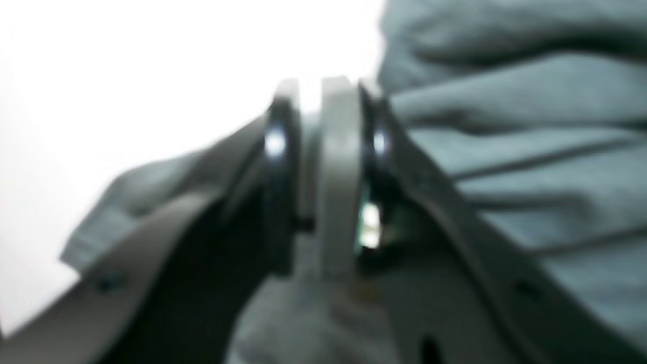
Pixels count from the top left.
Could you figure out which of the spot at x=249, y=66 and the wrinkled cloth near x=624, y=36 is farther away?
the spot at x=249, y=66

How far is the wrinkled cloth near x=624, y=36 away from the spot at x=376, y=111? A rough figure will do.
8 centimetres

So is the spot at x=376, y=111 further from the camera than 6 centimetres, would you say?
yep

